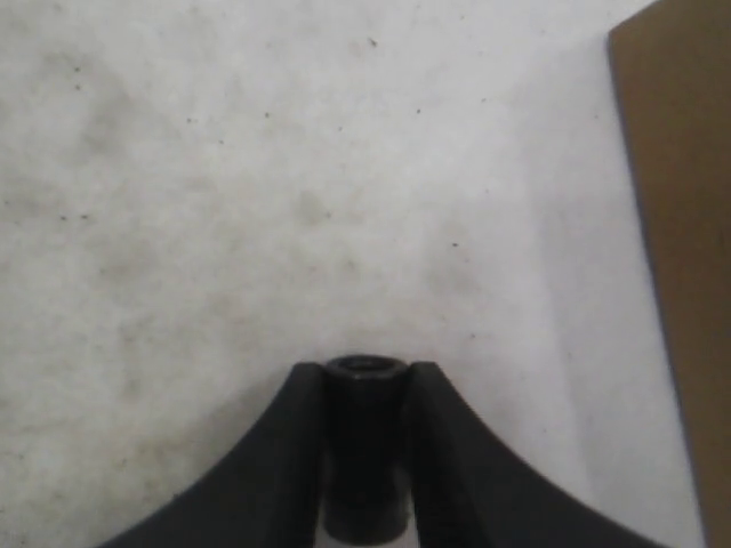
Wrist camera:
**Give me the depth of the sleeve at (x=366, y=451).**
I'd say 10.5 centimetres.

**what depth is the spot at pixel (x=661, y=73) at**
Roughly 12.1 centimetres from the viewpoint.

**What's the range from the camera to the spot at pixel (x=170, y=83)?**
11.1 centimetres or so.

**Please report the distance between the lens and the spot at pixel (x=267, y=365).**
Its depth is about 11.7 centimetres.

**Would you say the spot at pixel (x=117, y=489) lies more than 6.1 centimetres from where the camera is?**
Yep.

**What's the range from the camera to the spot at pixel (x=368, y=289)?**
Roughly 12.2 centimetres from the viewpoint.

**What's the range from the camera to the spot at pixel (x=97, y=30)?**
Close to 10.8 centimetres.

